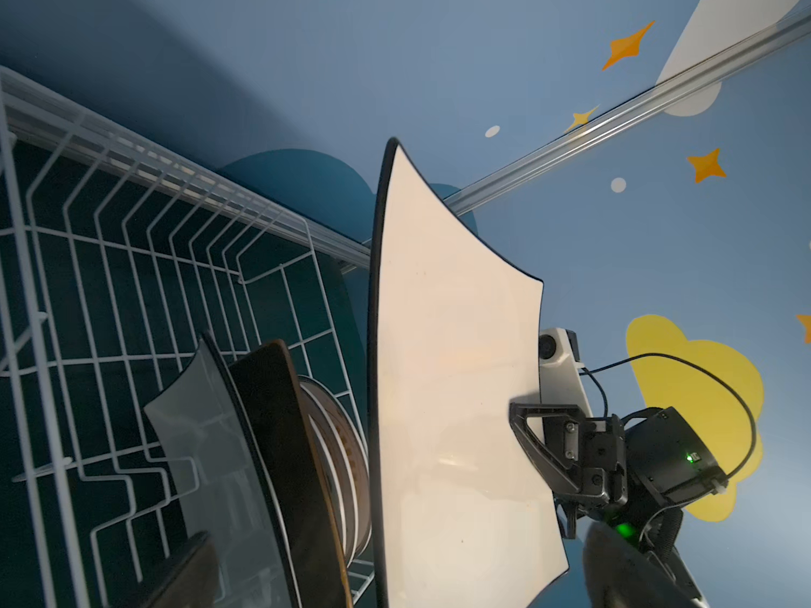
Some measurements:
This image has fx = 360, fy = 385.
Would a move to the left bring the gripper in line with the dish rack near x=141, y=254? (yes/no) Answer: yes
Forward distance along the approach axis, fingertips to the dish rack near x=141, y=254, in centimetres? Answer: 32.7 cm.
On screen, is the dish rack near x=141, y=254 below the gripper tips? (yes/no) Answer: No.
